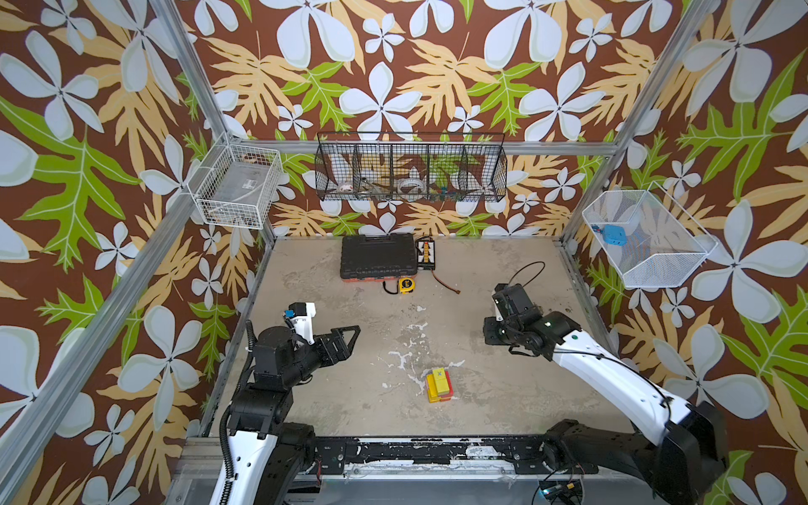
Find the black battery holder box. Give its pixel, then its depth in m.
(426, 249), 1.165 m
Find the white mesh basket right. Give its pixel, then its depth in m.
(636, 232), 0.888 m
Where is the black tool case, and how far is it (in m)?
(379, 256), 1.133 m
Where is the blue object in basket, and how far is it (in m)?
(612, 235), 0.870 m
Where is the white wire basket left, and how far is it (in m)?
(240, 183), 0.879 m
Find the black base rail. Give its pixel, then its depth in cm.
(536, 455), 75.8 cm
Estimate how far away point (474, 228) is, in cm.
123.9
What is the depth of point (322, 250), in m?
1.195
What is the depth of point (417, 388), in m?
0.867
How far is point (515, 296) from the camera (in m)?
0.620
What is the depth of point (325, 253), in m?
1.183
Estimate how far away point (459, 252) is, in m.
1.191
